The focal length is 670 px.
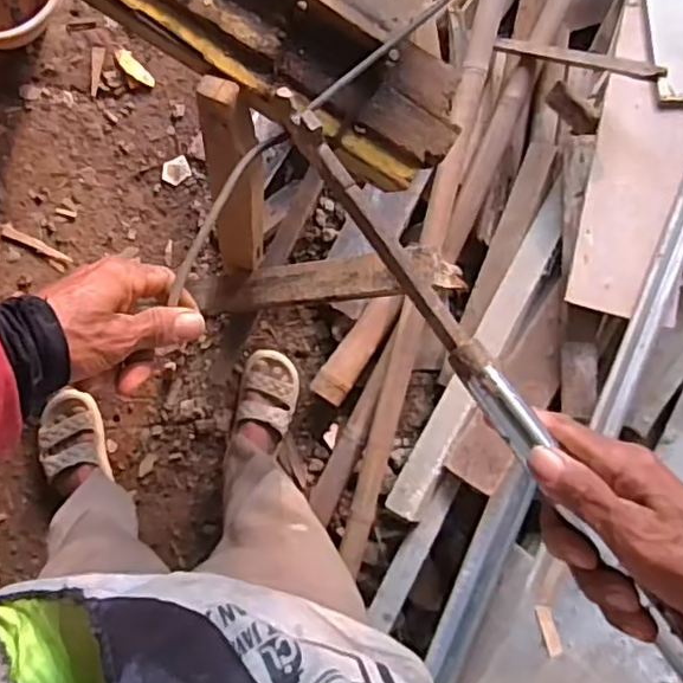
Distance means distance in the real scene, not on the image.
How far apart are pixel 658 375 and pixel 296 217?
0.772 meters

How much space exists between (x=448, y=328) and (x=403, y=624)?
1127 millimetres

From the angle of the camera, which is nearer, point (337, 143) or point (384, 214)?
point (337, 143)

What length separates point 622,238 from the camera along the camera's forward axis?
125.3cm

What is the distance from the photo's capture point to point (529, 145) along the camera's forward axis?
4.557ft

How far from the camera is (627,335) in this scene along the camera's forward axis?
4.047 ft

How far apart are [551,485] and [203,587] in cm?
26.5

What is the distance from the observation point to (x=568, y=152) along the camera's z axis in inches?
51.95

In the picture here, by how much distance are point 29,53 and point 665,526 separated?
1.344 meters

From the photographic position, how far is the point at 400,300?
1.293 m

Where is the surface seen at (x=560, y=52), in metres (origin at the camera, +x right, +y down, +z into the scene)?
(0.420, -0.568, 1.298)

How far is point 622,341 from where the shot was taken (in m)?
1.249

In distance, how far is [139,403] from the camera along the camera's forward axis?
133.3 centimetres

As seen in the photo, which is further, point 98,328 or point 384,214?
point 384,214

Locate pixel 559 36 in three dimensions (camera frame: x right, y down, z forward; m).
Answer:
(0.449, -0.644, 1.389)

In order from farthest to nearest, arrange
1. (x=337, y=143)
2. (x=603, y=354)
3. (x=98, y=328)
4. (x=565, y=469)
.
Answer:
(x=603, y=354) → (x=337, y=143) → (x=565, y=469) → (x=98, y=328)

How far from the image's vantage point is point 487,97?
1384mm

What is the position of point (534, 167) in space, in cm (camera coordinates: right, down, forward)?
(37.9, -35.7, 136.2)

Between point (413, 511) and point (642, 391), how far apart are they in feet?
1.599

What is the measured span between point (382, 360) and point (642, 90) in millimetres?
712

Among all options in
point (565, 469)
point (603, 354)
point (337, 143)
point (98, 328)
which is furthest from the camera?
point (603, 354)

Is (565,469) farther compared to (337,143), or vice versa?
(337,143)

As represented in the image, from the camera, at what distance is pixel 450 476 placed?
131.5cm
